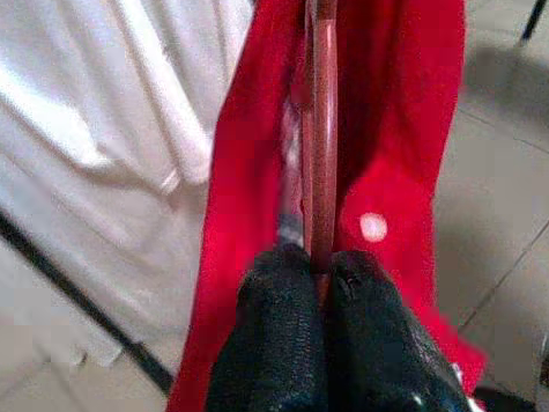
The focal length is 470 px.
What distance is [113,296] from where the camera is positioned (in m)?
0.743

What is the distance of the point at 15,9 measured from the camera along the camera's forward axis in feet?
1.212

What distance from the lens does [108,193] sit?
533 millimetres

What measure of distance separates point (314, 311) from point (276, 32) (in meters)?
0.109

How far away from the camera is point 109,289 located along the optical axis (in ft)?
2.348

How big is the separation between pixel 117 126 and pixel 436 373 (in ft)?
1.401

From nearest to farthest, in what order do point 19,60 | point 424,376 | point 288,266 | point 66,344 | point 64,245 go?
point 424,376
point 288,266
point 19,60
point 64,245
point 66,344

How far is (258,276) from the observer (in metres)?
0.078

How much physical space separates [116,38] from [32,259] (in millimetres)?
339

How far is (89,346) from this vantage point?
2.811ft

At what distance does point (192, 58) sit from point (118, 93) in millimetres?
86

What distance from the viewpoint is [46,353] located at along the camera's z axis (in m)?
0.892

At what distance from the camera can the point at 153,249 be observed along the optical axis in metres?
0.642

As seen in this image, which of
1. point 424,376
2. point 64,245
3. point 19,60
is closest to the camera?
point 424,376

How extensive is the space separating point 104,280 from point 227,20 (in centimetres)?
44.2

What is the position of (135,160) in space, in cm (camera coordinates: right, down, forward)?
(-13.8, -4.4, 46.9)

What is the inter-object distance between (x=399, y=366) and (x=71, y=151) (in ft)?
1.537

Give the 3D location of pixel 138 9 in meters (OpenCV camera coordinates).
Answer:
(-0.103, -0.147, 0.363)

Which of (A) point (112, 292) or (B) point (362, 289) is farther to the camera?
(A) point (112, 292)

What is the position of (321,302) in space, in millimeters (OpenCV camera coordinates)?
(8, 17, 82)

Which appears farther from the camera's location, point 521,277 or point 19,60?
point 521,277

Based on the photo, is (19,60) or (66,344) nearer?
(19,60)

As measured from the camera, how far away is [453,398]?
5.9 cm
